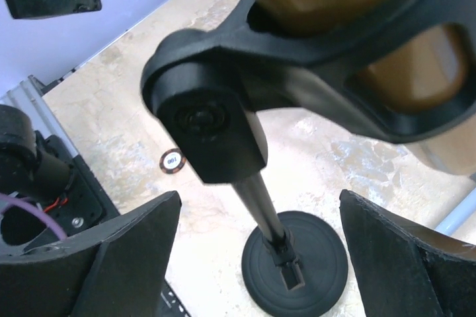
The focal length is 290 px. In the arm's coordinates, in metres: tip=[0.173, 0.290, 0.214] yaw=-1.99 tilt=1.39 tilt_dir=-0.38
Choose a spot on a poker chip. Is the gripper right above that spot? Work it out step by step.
Poker chip: pixel (172, 161)
Spot straight below the gripper: (256, 213)
Offset right in the picture ≈ -0.167 m
Offset up in the picture ≈ 0.166 m
Picture right, in the arm's axes = (cos(yaw), sin(yaw)) = (cos(-1.99), sin(-1.99)) = (-0.407, -0.913)
Picture up, in the arm's axes = (-sin(yaw), cos(yaw)) = (0.913, -0.407)
Move = offset right × picture right + offset up × picture up = -0.167 × (-0.407, -0.913) + 0.166 × (0.913, -0.407) = (0.220, 0.085) m
Target = tip + move = (0.173, 0.290) + (0.220, 0.085) = (0.393, 0.375) m
Distance to move = √(0.220² + 0.085²) = 0.236 m
Lined up (within 0.02 m)? 0.236 ≥ 0.02, so no
